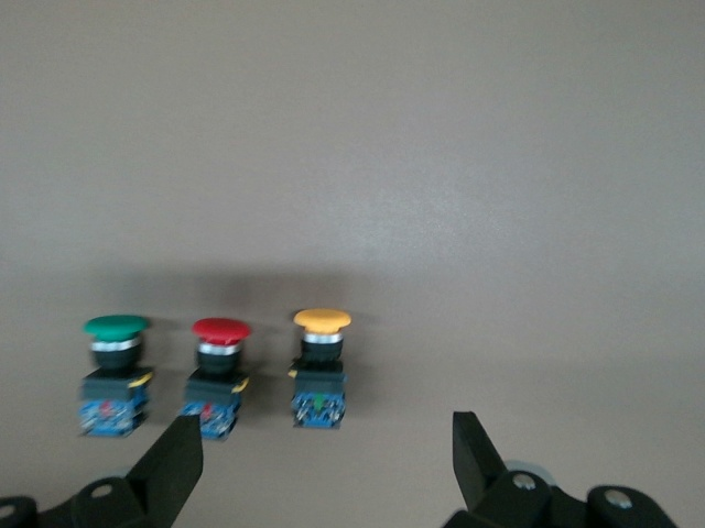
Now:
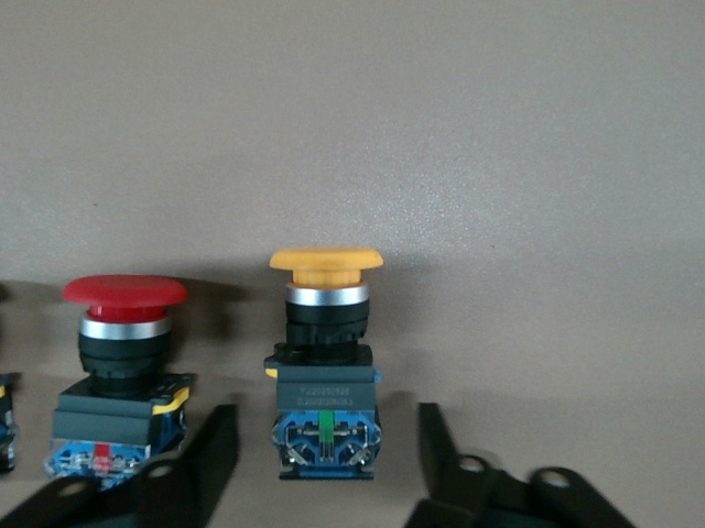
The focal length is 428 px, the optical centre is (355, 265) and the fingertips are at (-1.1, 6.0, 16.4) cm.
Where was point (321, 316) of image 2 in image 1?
[318, 348]
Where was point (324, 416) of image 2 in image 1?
[317, 396]
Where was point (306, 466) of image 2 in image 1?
[306, 421]
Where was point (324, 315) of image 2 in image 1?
[320, 347]
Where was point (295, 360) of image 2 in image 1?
[304, 368]
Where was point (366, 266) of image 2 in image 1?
[341, 325]
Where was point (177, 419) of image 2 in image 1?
[240, 394]
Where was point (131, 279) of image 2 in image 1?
[223, 323]
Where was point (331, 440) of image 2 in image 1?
[319, 409]
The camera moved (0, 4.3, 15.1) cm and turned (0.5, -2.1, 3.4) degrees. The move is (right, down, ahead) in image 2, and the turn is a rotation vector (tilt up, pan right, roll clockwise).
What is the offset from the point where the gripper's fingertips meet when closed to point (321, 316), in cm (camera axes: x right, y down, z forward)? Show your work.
Match in image 1: (318, 348)
Lens distortion: small
Corrected for the turn = (318, 348) rotated by (-0.5, 2.1, -3.4) degrees = (339, 353)
Shift in y = 353 - 316 = 37 px
Pixels from centre = 353 - 265 = 88 px
Depth = (focal length · move down - pixels from centre · move ahead) / shift = (428 · 4.3 - 88 · 15.1) / 37 = (1840.4 - 1328.8) / 37 = 511.6 / 37 = 13.8 cm
Right of the camera = (x - centre x) · depth / focal length = (321 - 355) · 13.8 / 428 = -1.1 cm
Down from the camera = (y - centre y) · depth / focal length = (316 - 265) · 13.8 / 428 = 1.6 cm
Offset = (right, down, depth) - fingertips = (-1.1, 1.6, 13.8) - (-1.1, 6.0, 16.4) = (0.0, -4.4, -2.6) cm
Between the fingers? no
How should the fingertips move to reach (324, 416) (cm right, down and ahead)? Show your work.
Match in image 1: (317, 396)
Lens distortion: small, but there's too little parallax to triangulate reliably
Depth by eye ≈ 14.6 cm
Right of the camera = (x - centre x) · depth / focal length = (324 - 355) · 14.6 / 428 = -1.1 cm
Down from the camera = (y - centre y) · depth / focal length = (416 - 265) · 14.6 / 428 = 5.2 cm
Offset = (right, down, depth) - fingertips = (-1.1, 5.2, 14.6) - (-1.1, 6.0, 16.4) = (0.0, -0.8, -1.8) cm
Between the fingers? maybe
